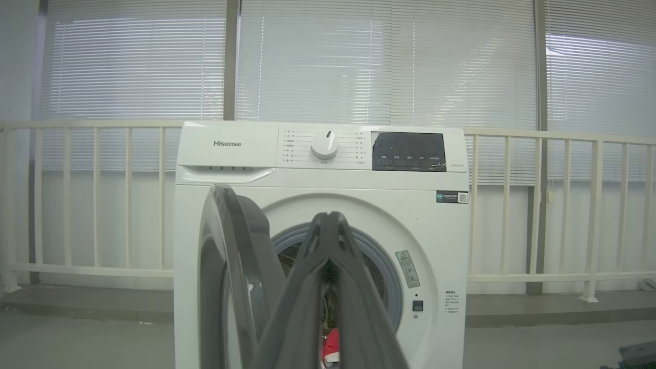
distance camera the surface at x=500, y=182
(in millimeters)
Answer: 1392 millimeters.
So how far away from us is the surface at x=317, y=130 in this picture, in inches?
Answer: 20.4 inches.
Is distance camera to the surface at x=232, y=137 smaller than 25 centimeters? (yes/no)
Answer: No.
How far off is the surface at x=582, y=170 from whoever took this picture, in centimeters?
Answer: 135.0 centimeters.
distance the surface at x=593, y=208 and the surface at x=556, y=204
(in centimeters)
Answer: 18.1 centimeters.
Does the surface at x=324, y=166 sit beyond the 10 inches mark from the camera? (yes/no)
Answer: Yes.
